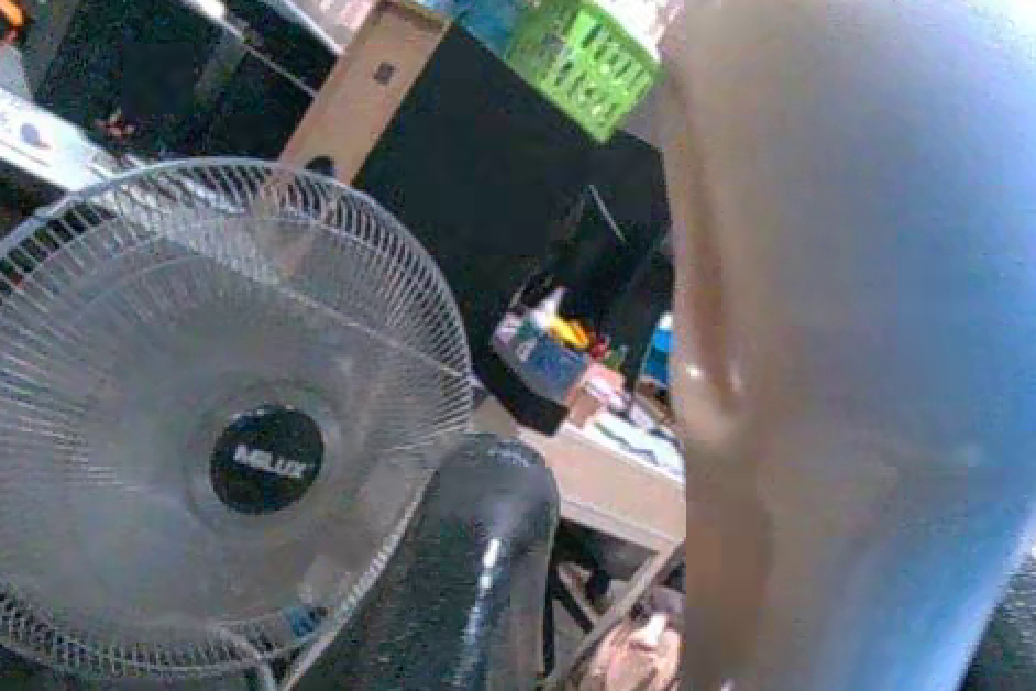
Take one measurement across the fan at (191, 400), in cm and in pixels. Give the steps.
Physical size ≈ 45.9 cm
Edge pixels: (191, 161), (191, 674)
Size in the image = 674 - 161 = 513 px
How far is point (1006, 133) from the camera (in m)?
0.07
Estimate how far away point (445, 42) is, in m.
0.96
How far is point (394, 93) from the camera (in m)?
0.97
